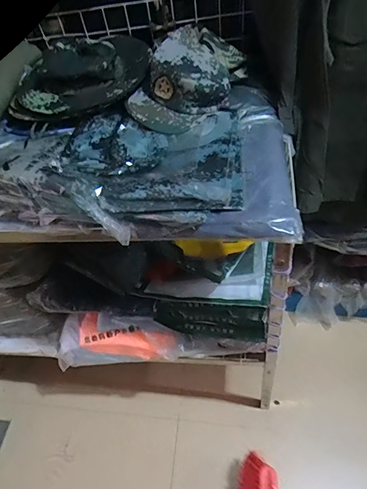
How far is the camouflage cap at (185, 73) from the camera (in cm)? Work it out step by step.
Endpoints: (209, 31), (154, 131)
Real size: about 25.0 cm
Size in the image = sqrt((209 - 154)^2 + (131 - 31)^2) = 114 px
Focal length: about 370 px
Distance from the camera = focal length * real size / size in the image = 370 * 25.0 / 114 = 81.1 cm
